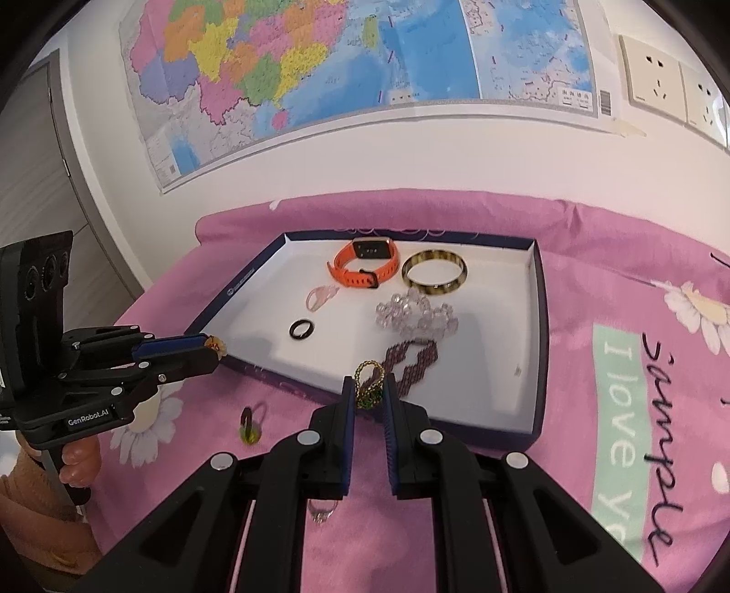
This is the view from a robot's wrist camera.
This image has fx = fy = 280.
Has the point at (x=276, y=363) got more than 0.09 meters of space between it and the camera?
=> yes
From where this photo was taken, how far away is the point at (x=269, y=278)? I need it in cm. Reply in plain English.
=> Measured from the camera, the point at (x=269, y=278) is 32.1 centimeters away.
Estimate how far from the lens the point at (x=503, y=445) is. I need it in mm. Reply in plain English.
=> The point at (x=503, y=445) lies at roughly 127 millimeters from the camera.
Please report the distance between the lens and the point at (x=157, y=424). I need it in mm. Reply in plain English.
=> In this image, the depth of the point at (x=157, y=424) is roughly 197 millimeters.
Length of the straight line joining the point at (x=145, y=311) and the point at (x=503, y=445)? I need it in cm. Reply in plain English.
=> The distance of the point at (x=145, y=311) from the point at (x=503, y=445) is about 51.5 centimeters.
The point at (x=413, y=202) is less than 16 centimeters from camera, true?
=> no
